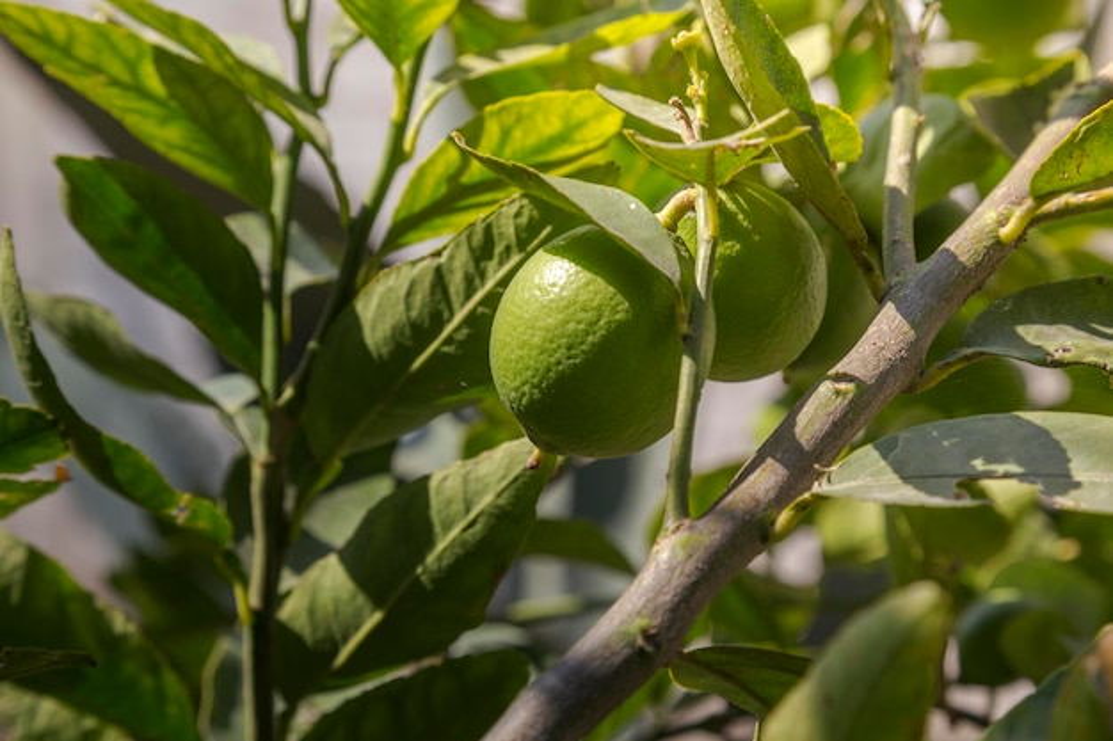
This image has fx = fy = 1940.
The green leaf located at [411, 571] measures 43 mm across.
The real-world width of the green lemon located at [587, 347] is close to 55 mm.
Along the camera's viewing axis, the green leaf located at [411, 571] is 564 mm out.
